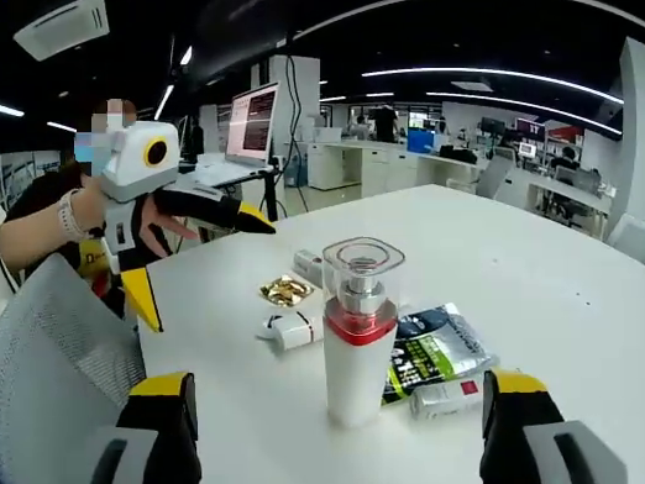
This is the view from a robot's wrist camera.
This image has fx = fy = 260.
What is the distance between the camera and pixel column 167, row 352 in mm? Answer: 268 millimeters
What is the distance between the camera and pixel column 331, row 398 in mm? Answer: 186 millimeters
What is the distance between the camera and pixel column 309, row 69 in mm? Answer: 4102 millimeters
